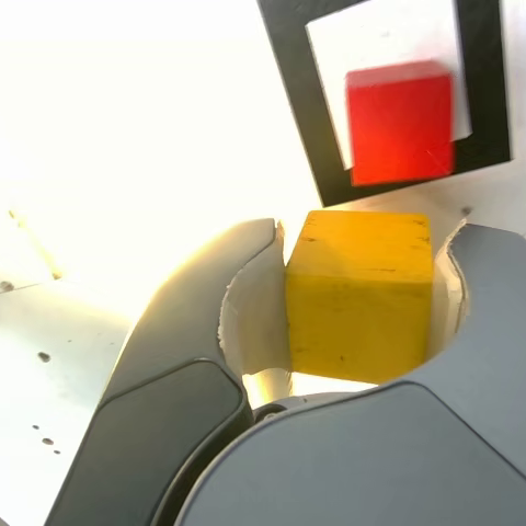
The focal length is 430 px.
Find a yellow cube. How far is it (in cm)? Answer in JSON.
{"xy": [352, 347], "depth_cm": 12.2}
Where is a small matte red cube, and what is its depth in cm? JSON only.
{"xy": [401, 103], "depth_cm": 16.4}
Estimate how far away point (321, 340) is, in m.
0.123
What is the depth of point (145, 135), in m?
0.226
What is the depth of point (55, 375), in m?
0.343
